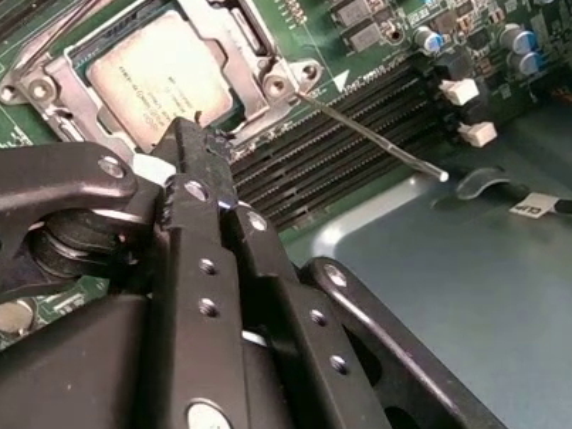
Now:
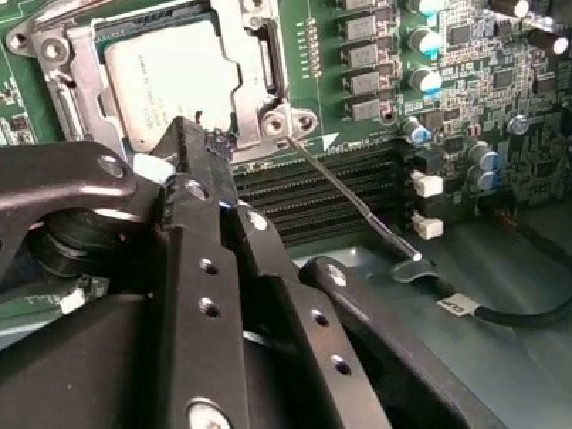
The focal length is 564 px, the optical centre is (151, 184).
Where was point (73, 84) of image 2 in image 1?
[70, 114]
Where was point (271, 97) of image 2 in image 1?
[264, 59]
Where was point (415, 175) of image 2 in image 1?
[443, 85]
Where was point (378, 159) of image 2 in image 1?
[400, 82]
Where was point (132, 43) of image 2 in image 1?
[109, 57]
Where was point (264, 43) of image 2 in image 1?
[236, 10]
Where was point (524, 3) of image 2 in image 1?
out of view
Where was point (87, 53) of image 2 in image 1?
[71, 81]
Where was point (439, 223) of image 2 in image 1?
[489, 126]
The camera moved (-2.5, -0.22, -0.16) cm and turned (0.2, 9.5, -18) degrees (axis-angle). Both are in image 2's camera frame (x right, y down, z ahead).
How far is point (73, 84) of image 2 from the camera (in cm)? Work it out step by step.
In image 1: (70, 114)
Lens distortion: small
Corrected for the turn = (70, 114) rotated by (-0.2, -9.5, 18) degrees = (0, 76)
Shift in x = 0 - 73 = -73 px
Pixels from centre = 0 - 151 = -151 px
Depth = (focal length * move right - pixels from centre * move ahead) / shift = (564 * (-2.5) - (-151) * (-0.16)) / (-73) = (-1410 - 24.16) / (-73) = -1434.16 / (-73) = 19.6 cm
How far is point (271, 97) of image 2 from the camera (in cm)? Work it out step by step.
In image 1: (264, 59)
Lens distortion: small
Corrected for the turn = (264, 59) rotated by (-0.2, -9.5, 18) degrees = (202, 90)
Shift in x = 202 - 271 = -69 px
Pixels from centre = 202 - 151 = 51 px
Depth = (focal length * move right - pixels from centre * move ahead) / shift = (564 * (-2.5) - 51 * (-0.16)) / (-69) = (-1410 - (-8.16)) / (-69) = -1401.84 / (-69) = 20.3 cm
